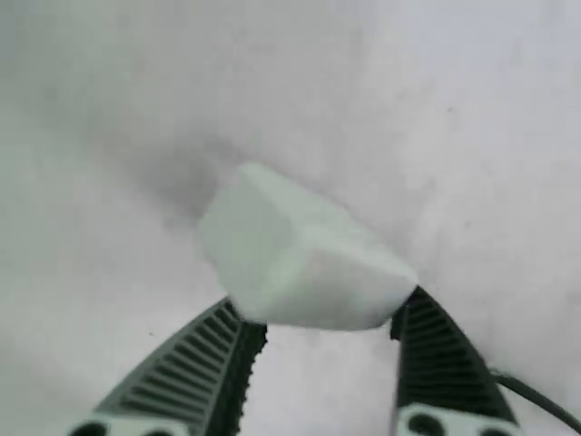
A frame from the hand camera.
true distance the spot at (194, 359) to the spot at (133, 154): 4.9 cm
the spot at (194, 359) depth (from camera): 9.1 cm
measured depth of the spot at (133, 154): 9.8 cm
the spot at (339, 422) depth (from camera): 17.6 cm
